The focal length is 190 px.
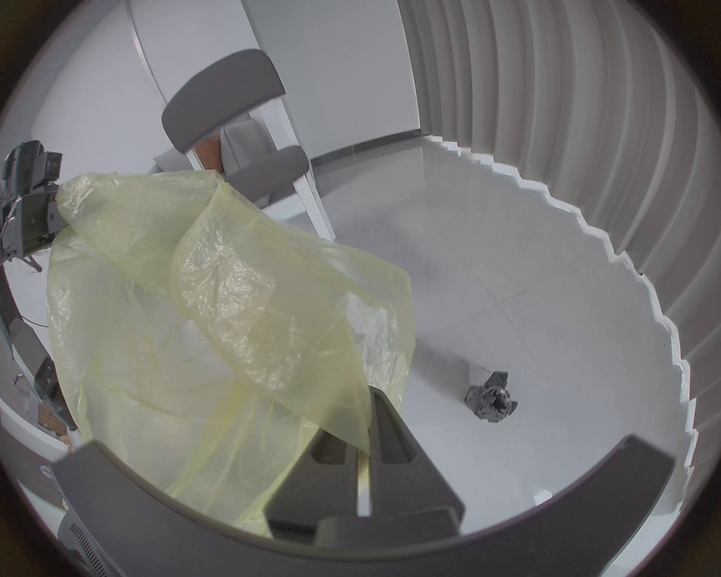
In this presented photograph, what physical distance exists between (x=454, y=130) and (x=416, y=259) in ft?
4.502

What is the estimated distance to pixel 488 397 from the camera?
0.873 ft

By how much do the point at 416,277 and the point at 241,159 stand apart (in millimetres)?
1061

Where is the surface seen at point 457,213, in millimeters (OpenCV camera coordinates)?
(445, -339, 793)

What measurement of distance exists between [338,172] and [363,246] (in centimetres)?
98.3

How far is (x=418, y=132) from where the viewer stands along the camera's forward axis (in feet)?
5.169

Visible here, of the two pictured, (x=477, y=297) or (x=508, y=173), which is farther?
(x=508, y=173)

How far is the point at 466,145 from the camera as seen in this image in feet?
3.802

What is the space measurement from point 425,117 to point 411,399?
2.159m

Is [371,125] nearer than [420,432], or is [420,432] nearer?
[420,432]

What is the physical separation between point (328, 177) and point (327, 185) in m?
0.158

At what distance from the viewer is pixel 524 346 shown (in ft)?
1.368

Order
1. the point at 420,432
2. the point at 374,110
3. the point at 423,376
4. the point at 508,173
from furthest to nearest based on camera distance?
the point at 374,110 > the point at 508,173 > the point at 423,376 > the point at 420,432

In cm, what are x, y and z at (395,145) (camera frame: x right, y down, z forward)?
(33.9, -136.1, 158.3)

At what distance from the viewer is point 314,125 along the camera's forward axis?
1.356m

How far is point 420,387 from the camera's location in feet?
1.450

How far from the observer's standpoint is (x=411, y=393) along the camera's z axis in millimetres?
440

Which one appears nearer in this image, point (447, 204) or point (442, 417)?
point (442, 417)

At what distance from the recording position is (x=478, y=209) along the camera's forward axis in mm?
777

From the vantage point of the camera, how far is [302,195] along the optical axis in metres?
0.350

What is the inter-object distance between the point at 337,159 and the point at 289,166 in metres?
1.663

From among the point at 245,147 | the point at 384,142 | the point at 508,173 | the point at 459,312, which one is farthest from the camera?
the point at 384,142

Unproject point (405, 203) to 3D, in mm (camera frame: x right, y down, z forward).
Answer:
(232, -434, 929)
